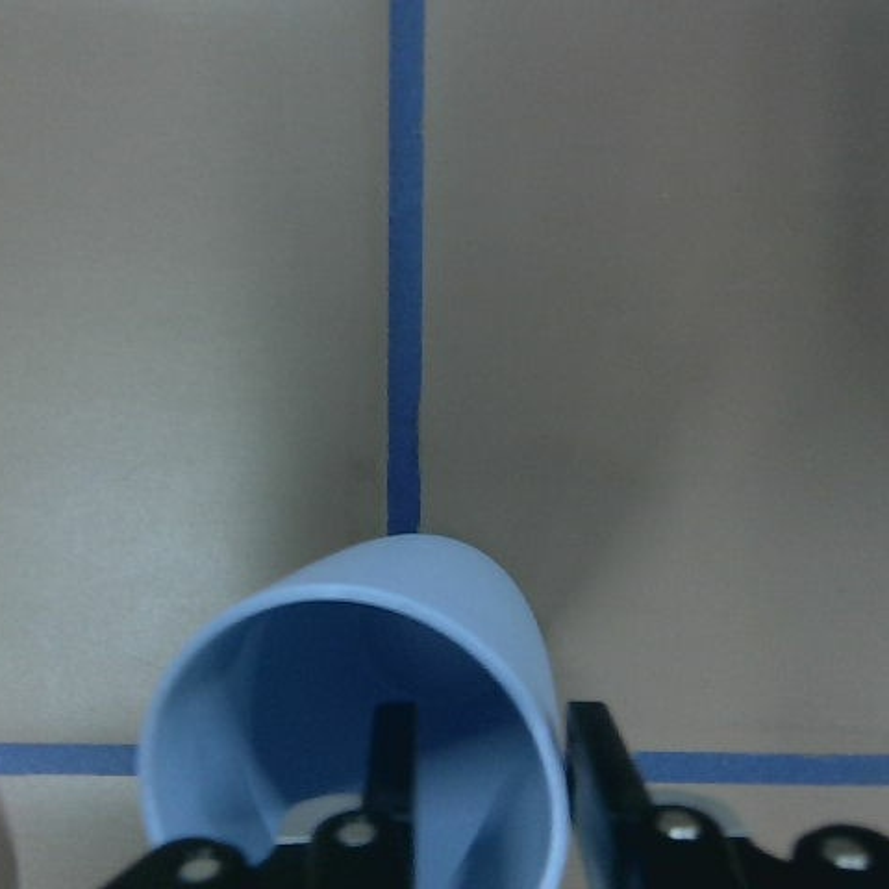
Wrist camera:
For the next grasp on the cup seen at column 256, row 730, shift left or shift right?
From what I can see, left.
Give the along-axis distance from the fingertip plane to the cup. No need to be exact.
Around 35 mm to go.
